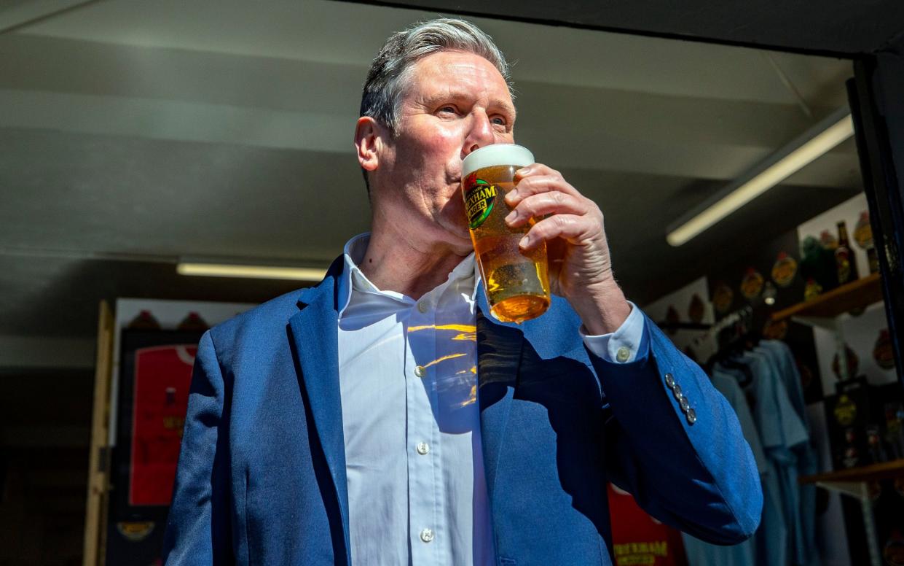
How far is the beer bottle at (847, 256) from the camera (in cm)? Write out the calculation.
Endpoints: (840, 221), (847, 283)
Real span ≈ 34.3 cm
Span in the image = √((847 - 840)² + (283 - 221)²) = 62 px
Focal length ≈ 930 px
Depth = focal length · real span / span in the image = 930 · 34.3 / 62 = 514.5 cm
